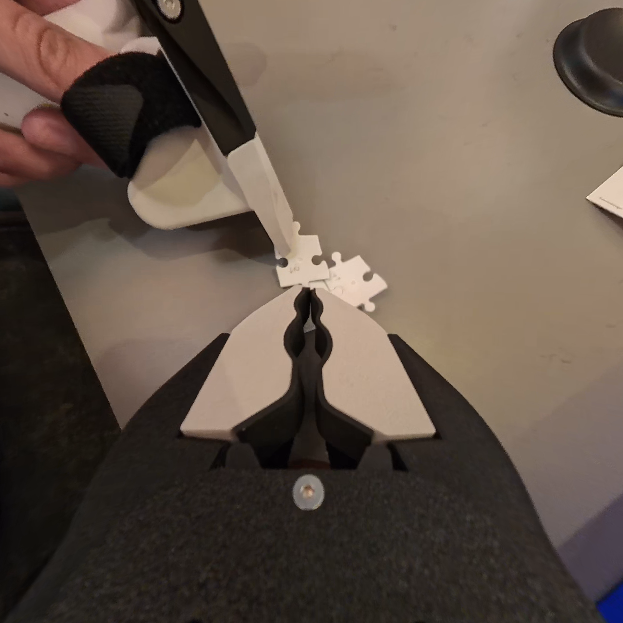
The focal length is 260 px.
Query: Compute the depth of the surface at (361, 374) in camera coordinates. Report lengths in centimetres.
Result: 7.9 cm
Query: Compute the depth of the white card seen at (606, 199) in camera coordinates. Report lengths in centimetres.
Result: 17.4 cm
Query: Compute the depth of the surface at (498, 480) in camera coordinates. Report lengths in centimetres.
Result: 5.5 cm
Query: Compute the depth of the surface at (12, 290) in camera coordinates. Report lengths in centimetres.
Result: 19.1 cm
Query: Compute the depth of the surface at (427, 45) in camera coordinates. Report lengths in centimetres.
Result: 19.2 cm
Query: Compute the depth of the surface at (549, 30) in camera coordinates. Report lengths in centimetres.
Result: 20.2 cm
